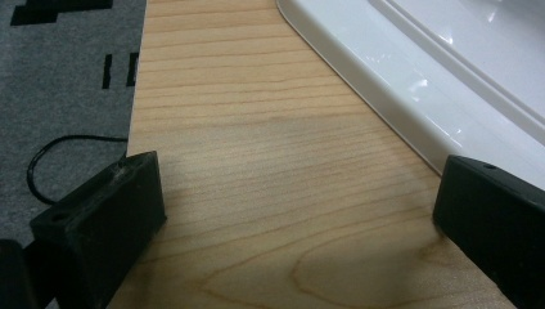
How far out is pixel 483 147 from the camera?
9.9cm

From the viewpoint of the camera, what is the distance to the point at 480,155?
0.098 metres

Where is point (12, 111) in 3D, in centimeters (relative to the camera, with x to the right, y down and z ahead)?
(-78.7, -13.1, 83.7)

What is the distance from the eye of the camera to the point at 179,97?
120 mm

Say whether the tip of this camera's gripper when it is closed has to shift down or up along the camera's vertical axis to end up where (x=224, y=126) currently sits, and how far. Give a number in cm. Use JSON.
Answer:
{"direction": "up", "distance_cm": 1.9}

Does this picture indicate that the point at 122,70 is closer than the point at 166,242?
No

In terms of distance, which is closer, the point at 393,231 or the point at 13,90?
the point at 393,231

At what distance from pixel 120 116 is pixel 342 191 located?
2.888 ft

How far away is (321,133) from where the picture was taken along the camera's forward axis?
0.370 ft

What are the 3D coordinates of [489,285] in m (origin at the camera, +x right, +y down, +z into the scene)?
(0.069, 0.041, 0.088)

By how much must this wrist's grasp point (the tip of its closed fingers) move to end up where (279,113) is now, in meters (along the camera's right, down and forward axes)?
(-0.007, -0.024, 0.003)

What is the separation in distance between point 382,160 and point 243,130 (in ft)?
0.183

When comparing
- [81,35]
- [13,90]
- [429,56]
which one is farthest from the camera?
[81,35]

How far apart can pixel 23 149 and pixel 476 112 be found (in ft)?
3.406

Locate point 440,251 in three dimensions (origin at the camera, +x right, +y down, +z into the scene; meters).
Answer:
(0.057, 0.033, 0.094)

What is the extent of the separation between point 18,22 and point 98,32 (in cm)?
29.8

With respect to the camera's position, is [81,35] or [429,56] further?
[81,35]

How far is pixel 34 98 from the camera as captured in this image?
857 millimetres

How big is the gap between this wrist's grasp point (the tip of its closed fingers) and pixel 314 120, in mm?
23

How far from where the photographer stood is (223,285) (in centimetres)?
9.0

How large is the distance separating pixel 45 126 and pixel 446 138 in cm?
102.7

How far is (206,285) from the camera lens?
0.090 m

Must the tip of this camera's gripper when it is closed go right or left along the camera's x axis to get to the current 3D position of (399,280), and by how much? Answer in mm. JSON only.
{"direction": "right", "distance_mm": 32}

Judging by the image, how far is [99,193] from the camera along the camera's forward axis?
0.062 meters

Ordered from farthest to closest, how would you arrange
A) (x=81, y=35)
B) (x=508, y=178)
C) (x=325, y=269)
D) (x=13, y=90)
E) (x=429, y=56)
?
(x=81, y=35) → (x=13, y=90) → (x=429, y=56) → (x=325, y=269) → (x=508, y=178)

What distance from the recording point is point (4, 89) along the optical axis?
34.26 inches

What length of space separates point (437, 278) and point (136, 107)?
130 millimetres
